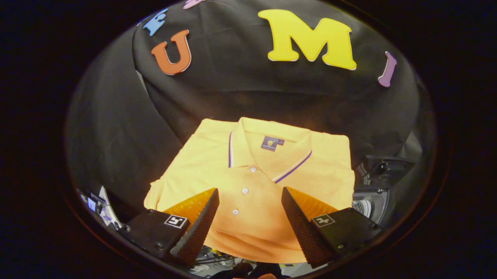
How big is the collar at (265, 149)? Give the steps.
Physical size ≈ 15.3 cm
Opposite edges: (228, 141), (307, 159)
Apparent size = √((307 - 228)² + (159 - 141)²) = 81 px
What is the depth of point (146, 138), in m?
0.687
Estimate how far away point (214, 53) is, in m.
0.365
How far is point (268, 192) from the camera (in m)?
0.172
